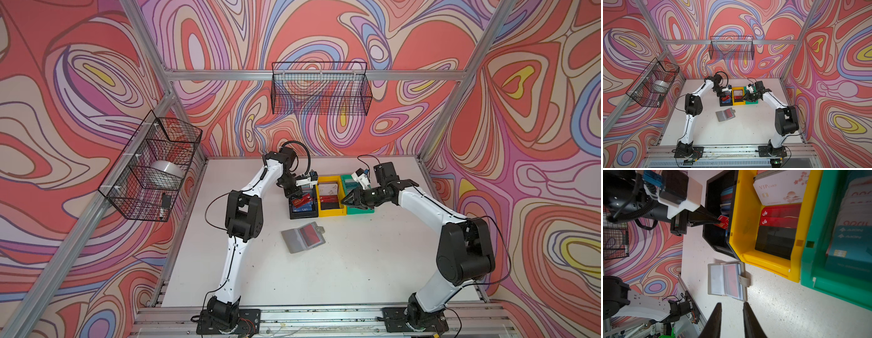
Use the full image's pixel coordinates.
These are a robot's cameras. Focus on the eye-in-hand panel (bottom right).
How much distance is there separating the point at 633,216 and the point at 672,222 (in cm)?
5.5

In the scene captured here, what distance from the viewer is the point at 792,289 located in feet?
0.60

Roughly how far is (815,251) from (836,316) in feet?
0.39

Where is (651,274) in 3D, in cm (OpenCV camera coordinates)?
(-55.8, 13.4, 64.1)

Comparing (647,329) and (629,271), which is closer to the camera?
(629,271)

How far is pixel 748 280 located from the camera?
0.25 m

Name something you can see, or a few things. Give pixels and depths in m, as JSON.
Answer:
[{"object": "card holder", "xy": [716, 280], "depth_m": 0.335}, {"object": "red credit card", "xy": [732, 280], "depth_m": 0.291}]

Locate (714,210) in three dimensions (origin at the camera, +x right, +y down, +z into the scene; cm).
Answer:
(-5.5, -12.1, 27.9)

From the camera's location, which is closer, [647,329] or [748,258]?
[748,258]

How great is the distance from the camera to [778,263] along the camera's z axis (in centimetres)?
15.8

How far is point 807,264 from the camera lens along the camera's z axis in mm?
113

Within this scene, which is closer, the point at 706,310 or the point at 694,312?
the point at 706,310

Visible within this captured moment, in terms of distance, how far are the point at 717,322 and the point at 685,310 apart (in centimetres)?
54.8

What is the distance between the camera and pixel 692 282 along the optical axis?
540 mm

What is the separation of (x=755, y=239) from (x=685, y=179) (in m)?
0.17

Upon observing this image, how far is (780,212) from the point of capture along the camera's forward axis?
193mm

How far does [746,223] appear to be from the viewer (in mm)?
206

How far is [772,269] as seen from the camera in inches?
6.85
